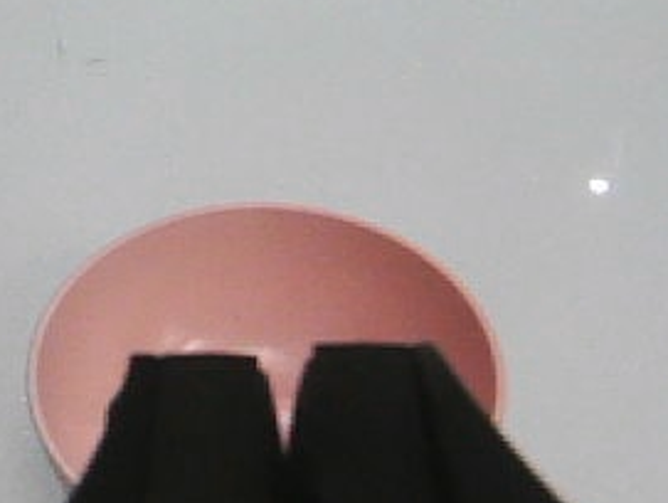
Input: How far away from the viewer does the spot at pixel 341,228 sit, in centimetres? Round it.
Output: About 40cm from the camera.
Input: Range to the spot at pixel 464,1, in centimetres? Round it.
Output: Around 63cm.
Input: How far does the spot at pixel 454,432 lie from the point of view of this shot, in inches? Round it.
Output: Roughly 4in from the viewpoint.
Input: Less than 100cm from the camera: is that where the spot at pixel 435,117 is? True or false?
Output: True.
